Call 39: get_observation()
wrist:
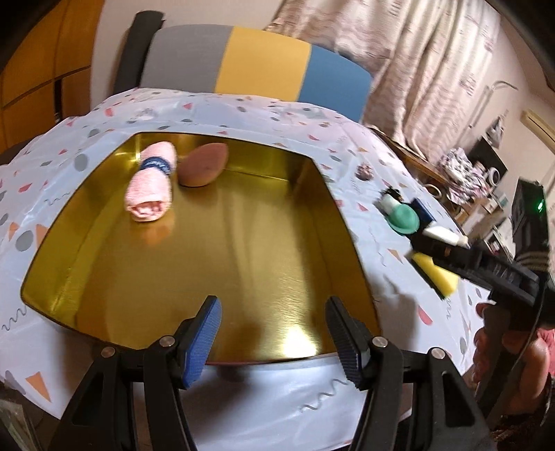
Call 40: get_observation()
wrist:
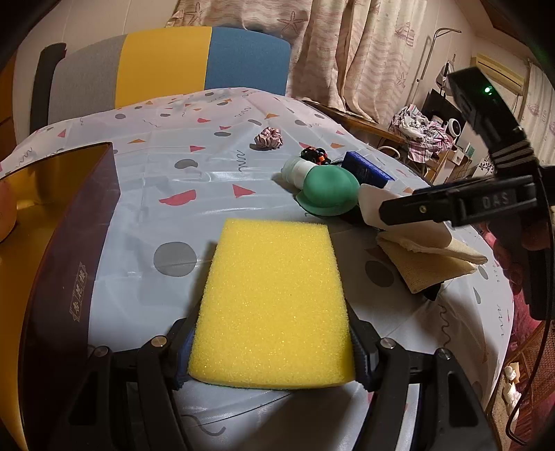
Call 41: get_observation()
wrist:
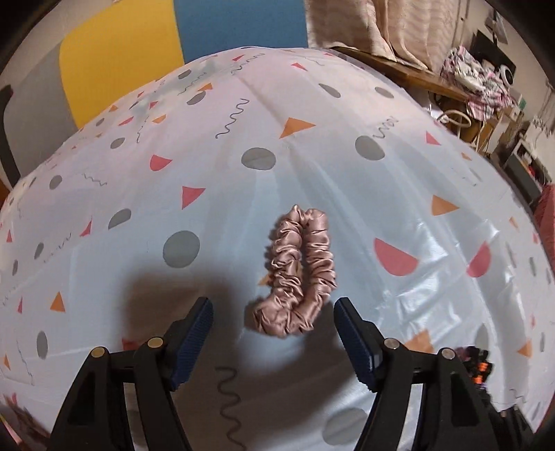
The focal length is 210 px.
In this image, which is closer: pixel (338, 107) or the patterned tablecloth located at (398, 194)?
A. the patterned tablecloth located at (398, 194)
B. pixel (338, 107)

A

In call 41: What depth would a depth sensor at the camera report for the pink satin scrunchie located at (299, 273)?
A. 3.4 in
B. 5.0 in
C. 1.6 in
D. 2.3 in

B

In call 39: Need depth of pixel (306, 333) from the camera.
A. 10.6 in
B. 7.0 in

B

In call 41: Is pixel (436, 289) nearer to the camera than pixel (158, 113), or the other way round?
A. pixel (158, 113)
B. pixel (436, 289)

B

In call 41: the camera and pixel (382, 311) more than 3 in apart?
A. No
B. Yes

B

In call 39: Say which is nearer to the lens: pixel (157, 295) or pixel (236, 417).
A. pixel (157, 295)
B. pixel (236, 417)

B

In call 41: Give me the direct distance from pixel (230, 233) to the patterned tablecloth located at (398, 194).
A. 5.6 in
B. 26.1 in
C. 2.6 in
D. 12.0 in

A

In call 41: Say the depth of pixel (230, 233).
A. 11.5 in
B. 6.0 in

B

